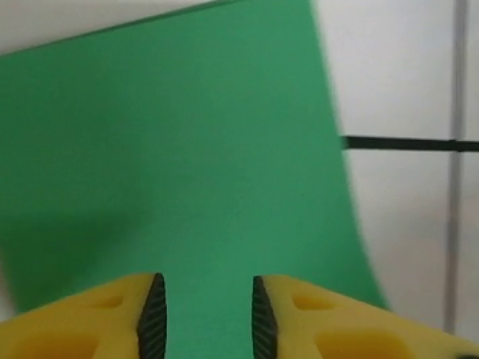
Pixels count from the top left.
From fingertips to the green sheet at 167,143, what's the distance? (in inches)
approx 1.5 in
